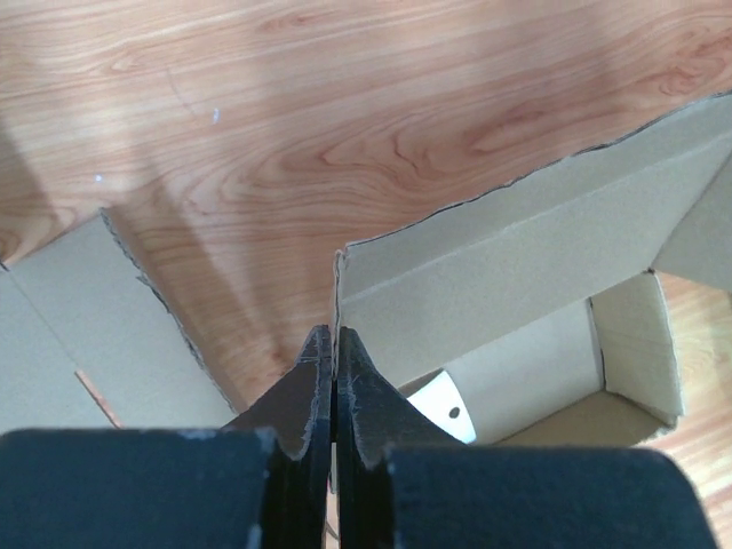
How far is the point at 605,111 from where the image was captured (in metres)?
0.295

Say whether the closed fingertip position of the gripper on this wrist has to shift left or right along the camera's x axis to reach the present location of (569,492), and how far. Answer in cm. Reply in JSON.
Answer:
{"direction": "right", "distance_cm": 2.3}

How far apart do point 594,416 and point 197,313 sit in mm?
247

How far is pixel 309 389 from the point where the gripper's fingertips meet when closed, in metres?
0.053

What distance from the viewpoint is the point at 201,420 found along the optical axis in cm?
26.1

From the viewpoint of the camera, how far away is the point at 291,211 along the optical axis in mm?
259

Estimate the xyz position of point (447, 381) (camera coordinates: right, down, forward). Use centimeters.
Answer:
(4.7, 6.2, 28.7)

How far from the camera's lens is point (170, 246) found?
247 millimetres

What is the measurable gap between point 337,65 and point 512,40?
0.324 feet

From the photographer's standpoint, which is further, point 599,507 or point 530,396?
point 530,396

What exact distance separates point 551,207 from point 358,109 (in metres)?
0.129

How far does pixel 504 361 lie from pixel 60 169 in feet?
0.860

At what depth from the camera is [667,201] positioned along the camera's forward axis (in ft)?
0.676

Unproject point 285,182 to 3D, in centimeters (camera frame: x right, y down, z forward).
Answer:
(-4.2, -4.8, 25.6)

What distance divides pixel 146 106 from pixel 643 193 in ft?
0.724

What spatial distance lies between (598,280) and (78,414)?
26.4 cm

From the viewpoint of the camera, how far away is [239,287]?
25.9 cm

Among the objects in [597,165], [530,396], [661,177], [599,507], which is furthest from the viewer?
[530,396]

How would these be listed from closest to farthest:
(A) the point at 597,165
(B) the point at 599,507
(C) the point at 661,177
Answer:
(B) the point at 599,507 → (A) the point at 597,165 → (C) the point at 661,177

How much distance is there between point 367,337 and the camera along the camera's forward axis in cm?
17.0

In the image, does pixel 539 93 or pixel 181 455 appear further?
pixel 539 93

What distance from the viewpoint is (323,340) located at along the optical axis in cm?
13.1

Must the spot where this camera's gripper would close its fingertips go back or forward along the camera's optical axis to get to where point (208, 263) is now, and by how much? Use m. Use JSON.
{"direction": "forward", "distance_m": 0.104}

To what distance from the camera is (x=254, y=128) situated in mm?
248

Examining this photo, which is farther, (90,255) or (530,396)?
(530,396)

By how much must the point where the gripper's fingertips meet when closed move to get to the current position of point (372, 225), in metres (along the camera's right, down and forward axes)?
(0.013, -0.045, 0.123)

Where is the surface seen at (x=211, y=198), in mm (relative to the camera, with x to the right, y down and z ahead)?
(-79, -39, 248)
